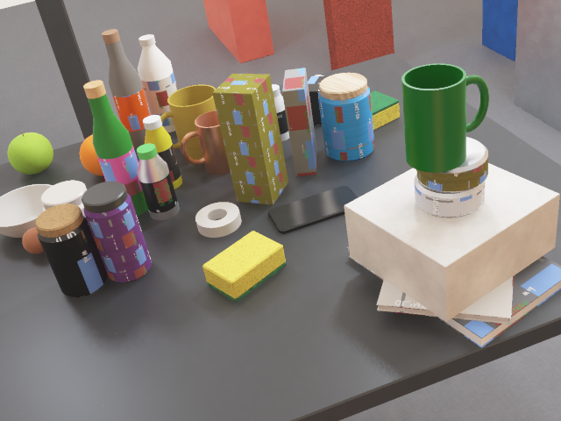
Which is closest to the camera between the jar at (71, 250) and the bowl at (21, 210)? -> the jar
Which is closest to the camera between the spot at pixel (316, 418) and the spot at pixel (328, 89)? -> the spot at pixel (316, 418)
Which is closest to the camera between the spot at pixel (526, 251) and the spot at pixel (270, 226)? -> the spot at pixel (526, 251)
Which is closest to the camera between the spot at pixel (358, 153) and the spot at pixel (88, 233)? -> the spot at pixel (88, 233)
